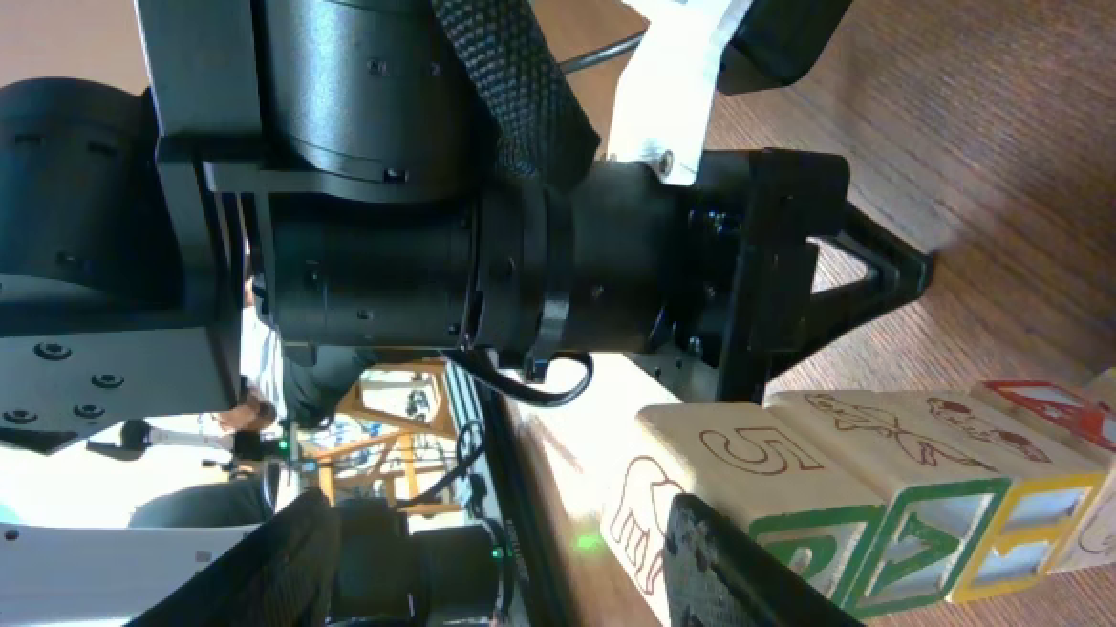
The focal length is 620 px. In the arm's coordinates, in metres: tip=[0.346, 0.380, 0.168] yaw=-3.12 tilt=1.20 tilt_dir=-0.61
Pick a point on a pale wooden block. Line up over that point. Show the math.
Pale wooden block: at (939, 488)
Where the gripper would land: (636, 510)
Gap right in the picture ≈ 0.027 m
Gap up in the picture ≈ 0.005 m
Picture right, in the arm's axes = (cos(yaw), sin(yaw)) = (cos(-3.12), sin(-3.12)) = (-1.000, -0.022)
Picture up, in the arm's axes = (-sin(yaw), cos(yaw)) = (0.022, -1.000)
Move = gap right * picture right + gap up * picture up = 0.027 * (-1.000, -0.022) + 0.005 * (0.022, -1.000) = (-0.027, -0.006) m
New position = tip + move = (0.346, 0.380) + (-0.027, -0.006) = (0.319, 0.374) m
Distance to move = sqrt((-0.027)^2 + (-0.006)^2) = 0.028 m
Lined up before the move (within 0.02 m)? 0.028 >= 0.02, so no
